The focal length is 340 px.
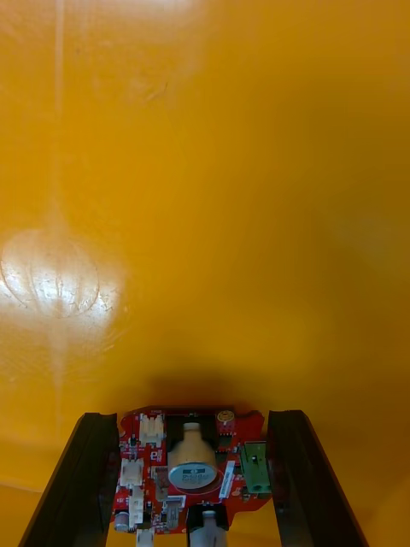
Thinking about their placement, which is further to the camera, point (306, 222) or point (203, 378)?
point (203, 378)

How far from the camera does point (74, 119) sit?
8.3 cm

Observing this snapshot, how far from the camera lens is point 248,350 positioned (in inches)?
4.44

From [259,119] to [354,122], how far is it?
0.87 inches

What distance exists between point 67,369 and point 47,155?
77 millimetres

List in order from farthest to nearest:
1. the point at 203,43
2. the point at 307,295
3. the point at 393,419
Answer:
1. the point at 393,419
2. the point at 307,295
3. the point at 203,43

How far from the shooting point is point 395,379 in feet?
0.37

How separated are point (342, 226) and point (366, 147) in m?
0.02

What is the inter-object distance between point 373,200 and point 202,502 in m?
0.12

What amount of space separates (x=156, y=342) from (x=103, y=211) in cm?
4.8

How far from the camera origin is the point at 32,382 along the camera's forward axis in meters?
0.13

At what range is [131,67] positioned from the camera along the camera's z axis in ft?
0.25

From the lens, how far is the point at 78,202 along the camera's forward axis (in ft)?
0.30

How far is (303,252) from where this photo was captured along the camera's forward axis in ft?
0.31

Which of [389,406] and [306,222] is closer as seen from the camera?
[306,222]

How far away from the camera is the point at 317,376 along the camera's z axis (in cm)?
11.5

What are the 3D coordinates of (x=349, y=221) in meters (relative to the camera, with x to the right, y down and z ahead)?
(0.041, -0.012, 0.089)

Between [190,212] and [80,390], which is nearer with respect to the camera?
[190,212]

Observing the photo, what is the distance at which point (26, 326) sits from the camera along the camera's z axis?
4.56 inches

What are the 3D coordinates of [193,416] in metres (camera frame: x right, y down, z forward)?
(-0.001, 0.053, 0.117)

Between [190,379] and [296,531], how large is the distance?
55mm

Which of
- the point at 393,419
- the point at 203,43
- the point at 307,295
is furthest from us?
the point at 393,419

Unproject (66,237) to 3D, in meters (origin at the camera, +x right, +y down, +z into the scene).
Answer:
(-0.038, -0.008, 0.098)
